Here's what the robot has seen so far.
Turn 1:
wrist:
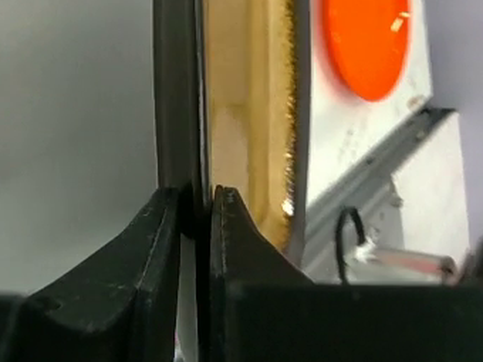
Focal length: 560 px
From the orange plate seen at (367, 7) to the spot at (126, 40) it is 26 cm.
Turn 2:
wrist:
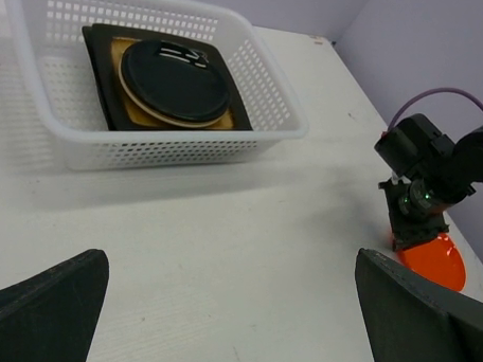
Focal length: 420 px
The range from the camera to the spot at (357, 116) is 83 cm.
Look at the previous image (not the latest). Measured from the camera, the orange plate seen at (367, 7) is 46 cm away.
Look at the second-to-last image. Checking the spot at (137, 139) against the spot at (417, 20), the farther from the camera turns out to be the spot at (417, 20).
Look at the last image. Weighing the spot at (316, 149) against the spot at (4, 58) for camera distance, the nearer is the spot at (4, 58).
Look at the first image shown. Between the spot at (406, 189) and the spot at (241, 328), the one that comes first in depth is the spot at (241, 328).
